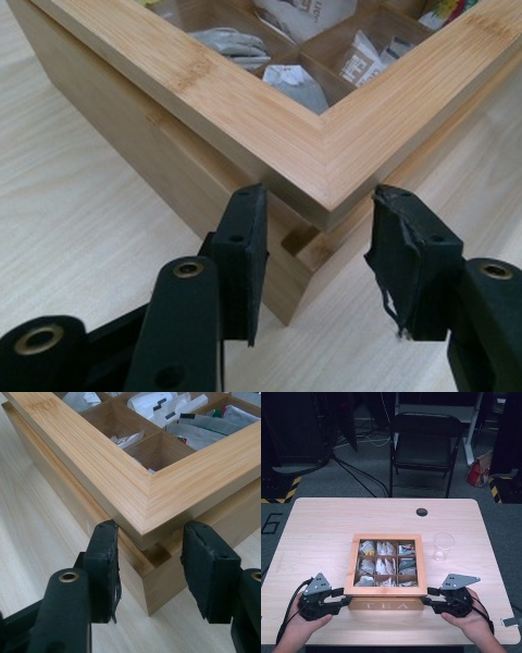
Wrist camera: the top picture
**Which is the more distant of the box near (215, 105) and the point at (100, 85)?**
The point at (100, 85).

**What's the distance to the point at (456, 258) from the camera position in cm?**
~6.9 centimetres.

**Would you say the point at (20, 168) lies more than 52 centimetres from where the camera is? Return a boolean.**
False

